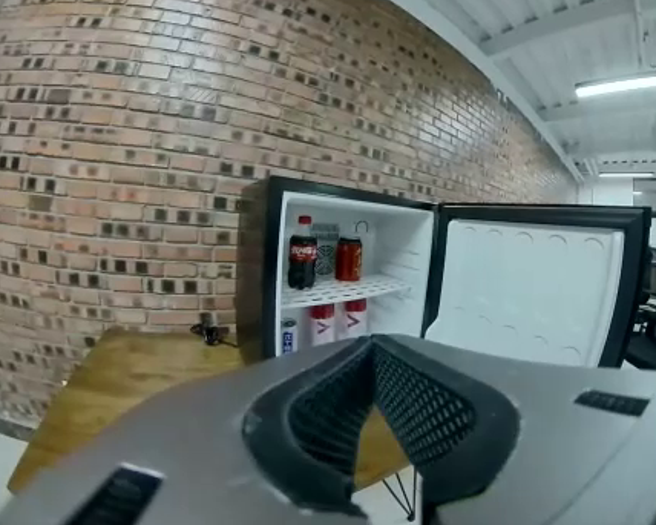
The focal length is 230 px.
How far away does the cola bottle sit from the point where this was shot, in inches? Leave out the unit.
20.0
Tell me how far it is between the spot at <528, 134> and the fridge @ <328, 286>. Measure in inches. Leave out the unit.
113.7
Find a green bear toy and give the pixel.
not found
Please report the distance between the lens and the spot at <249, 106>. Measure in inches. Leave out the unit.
28.9
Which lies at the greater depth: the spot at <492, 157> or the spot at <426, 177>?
spot at <492, 157>
